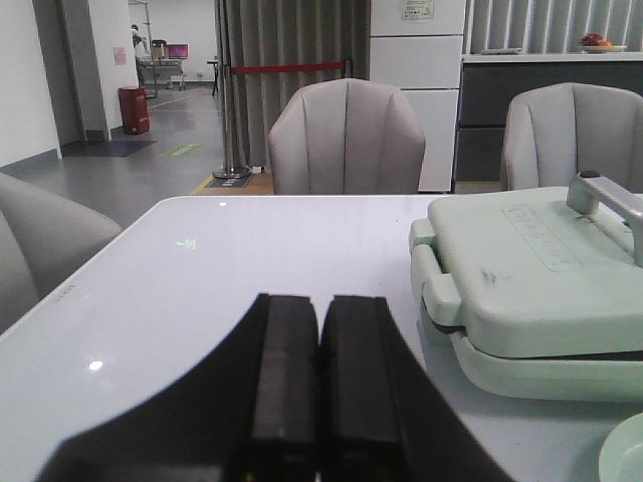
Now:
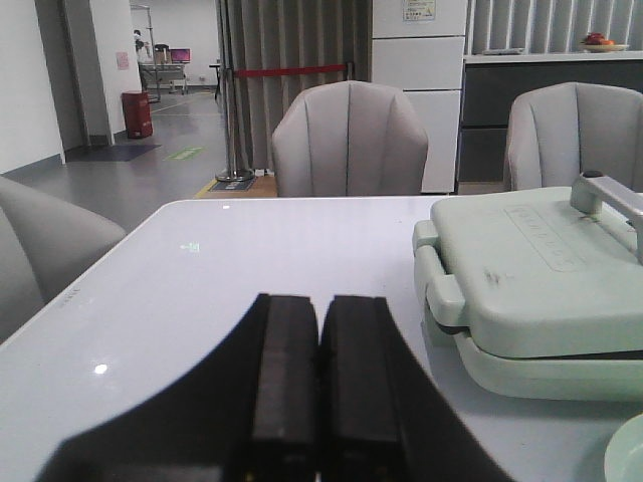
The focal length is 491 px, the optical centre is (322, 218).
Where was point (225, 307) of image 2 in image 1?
[221, 305]
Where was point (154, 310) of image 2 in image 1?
[149, 307]
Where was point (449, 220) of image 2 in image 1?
[446, 219]
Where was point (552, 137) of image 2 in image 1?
[549, 137]
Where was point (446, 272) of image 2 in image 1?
[443, 271]
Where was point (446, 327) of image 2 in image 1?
[442, 327]
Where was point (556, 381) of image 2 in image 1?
[551, 381]
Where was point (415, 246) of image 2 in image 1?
[412, 245]
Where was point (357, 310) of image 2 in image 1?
on the gripper
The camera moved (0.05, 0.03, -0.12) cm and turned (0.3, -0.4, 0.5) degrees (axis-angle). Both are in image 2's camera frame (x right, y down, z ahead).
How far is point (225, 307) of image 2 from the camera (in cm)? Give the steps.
In image 1: (221, 305)
Lens distortion: small
With the camera's turn undone = (221, 305) rotated by (-0.3, 0.4, -0.5) degrees = (225, 308)
Disparity in y = 308 - 307 = 1 px, too small to triangulate
Estimated depth ≈ 55.2 cm
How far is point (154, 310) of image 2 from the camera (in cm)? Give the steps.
In image 1: (149, 307)
Lens distortion: small
With the camera's turn undone = (149, 307) rotated by (-0.3, 0.4, -0.5) degrees = (153, 311)
Disparity in x = 153 - 154 = -1 px, too small to triangulate
Estimated depth ≈ 55.2 cm
